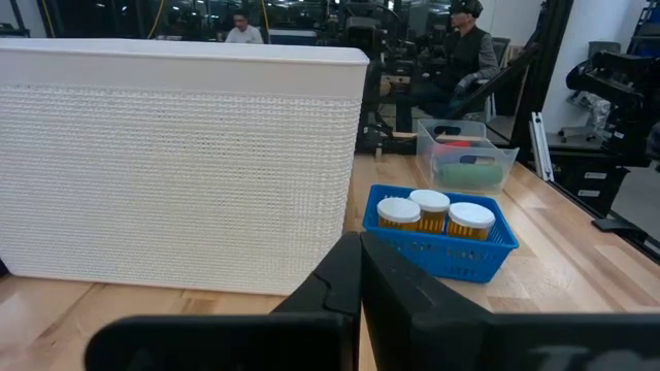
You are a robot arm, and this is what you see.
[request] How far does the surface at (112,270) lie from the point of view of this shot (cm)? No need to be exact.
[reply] 31 cm
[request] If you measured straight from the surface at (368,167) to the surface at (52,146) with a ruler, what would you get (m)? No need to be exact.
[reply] 0.48 m
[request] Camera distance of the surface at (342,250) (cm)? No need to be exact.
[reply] 9 cm
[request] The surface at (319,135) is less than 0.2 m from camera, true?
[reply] no
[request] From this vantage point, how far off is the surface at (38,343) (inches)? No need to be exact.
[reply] 10 in
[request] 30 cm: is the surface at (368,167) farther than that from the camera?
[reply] yes
